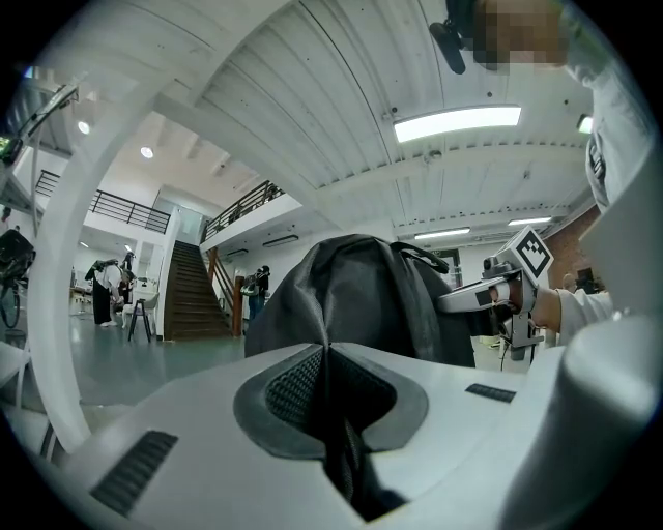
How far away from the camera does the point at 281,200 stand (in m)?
2.87

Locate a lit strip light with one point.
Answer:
(456, 121)

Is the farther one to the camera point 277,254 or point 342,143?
point 277,254

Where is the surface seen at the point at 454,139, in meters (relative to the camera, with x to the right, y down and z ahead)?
(1.537, -1.557, 1.308)

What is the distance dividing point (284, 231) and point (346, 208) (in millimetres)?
1911

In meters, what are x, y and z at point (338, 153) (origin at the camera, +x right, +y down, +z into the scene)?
(0.107, -1.456, 1.794)

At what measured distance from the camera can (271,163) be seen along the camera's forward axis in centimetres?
169.1

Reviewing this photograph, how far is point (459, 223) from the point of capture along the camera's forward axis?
3121mm

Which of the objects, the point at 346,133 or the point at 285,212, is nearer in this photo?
the point at 346,133

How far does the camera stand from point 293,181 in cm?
204.2

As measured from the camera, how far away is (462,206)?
265.1 centimetres

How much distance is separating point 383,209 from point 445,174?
1.37 metres

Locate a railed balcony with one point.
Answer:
[243, 205]

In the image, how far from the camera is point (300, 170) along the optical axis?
208.0 centimetres

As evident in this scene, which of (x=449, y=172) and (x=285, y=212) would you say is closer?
(x=449, y=172)

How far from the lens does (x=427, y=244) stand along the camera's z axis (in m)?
4.41

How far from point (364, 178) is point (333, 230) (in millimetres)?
1850

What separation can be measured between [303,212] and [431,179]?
228.5 centimetres

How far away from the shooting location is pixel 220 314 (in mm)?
3269
